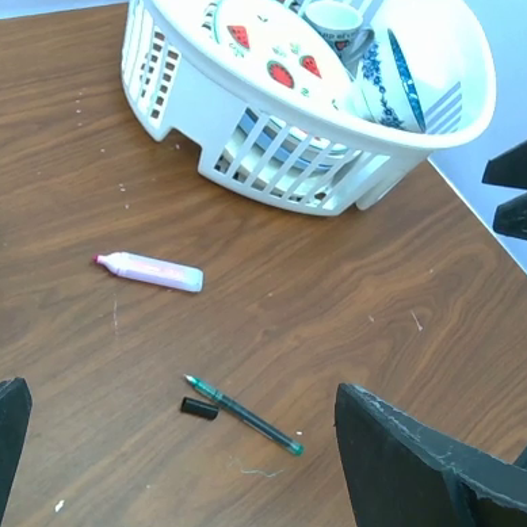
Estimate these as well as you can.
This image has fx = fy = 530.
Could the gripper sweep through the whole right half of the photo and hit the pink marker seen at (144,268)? no
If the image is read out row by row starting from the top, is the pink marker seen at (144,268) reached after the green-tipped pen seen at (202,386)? no
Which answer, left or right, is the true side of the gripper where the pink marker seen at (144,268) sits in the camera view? left
